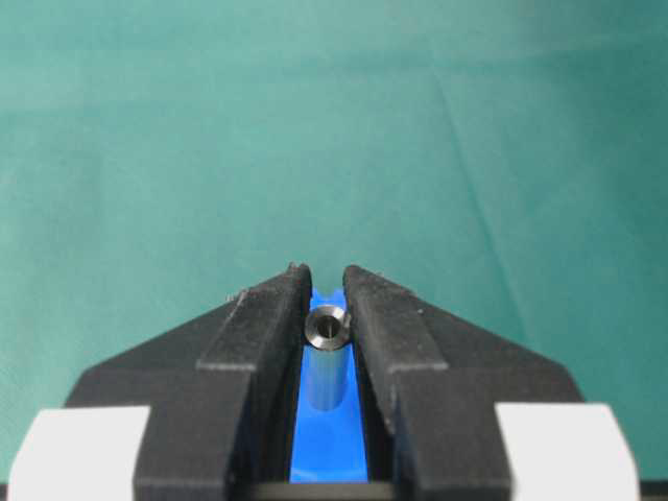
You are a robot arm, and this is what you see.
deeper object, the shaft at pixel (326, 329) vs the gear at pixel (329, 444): the gear
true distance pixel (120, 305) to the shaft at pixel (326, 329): 15.6 cm
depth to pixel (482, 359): 9.1 cm
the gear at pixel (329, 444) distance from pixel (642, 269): 16.9 cm
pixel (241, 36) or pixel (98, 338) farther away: pixel (241, 36)
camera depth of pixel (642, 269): 29.3 cm
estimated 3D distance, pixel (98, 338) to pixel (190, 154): 9.5 cm
